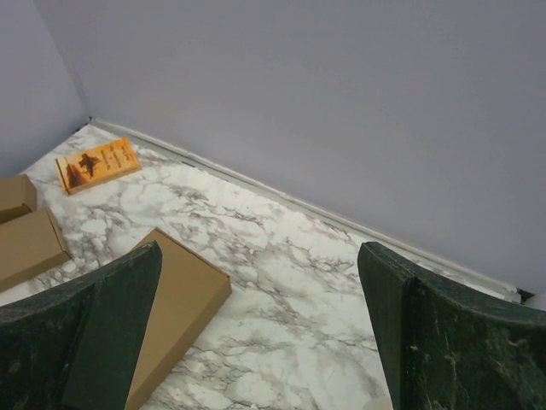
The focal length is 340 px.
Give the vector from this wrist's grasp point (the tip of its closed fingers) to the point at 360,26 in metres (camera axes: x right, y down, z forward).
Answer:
(0.129, -0.275, 0.326)

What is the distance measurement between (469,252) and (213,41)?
0.646 meters

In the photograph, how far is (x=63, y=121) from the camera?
0.896 meters

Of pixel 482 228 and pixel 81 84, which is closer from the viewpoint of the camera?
pixel 482 228

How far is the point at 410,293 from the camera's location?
0.097m

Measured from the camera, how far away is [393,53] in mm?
481

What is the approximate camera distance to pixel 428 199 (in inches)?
24.93

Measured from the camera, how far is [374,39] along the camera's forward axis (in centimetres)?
48.0

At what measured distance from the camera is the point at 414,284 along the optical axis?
9.6 centimetres

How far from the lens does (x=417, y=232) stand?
70.8cm

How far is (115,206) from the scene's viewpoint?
751 mm

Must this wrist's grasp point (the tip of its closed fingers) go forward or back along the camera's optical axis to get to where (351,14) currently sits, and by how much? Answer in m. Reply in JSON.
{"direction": "forward", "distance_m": 0.321}

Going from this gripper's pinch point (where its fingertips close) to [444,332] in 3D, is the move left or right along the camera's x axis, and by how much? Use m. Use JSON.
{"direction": "right", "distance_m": 0.046}

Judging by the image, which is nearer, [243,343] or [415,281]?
[415,281]

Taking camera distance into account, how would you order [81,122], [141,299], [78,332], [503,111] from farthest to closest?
[81,122] > [503,111] > [141,299] > [78,332]

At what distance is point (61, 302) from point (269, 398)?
0.535 meters

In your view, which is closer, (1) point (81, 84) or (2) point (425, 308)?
(2) point (425, 308)

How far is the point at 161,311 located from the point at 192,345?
0.278 ft

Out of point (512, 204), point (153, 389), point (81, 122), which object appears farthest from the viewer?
point (81, 122)

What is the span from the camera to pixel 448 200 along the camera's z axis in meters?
0.615

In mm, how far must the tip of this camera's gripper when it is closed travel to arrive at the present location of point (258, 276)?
529

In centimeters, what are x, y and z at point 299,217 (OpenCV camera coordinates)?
(5.5, 2.5, 76.1)

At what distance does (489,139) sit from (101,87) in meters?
0.867

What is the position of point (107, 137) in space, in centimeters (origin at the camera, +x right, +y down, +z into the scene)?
(-44.5, -18.5, 89.0)

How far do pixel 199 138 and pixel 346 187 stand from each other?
37.4 centimetres

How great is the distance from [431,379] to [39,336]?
9.3 centimetres

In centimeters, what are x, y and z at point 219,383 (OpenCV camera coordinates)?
(-8.9, 28.8, 54.3)
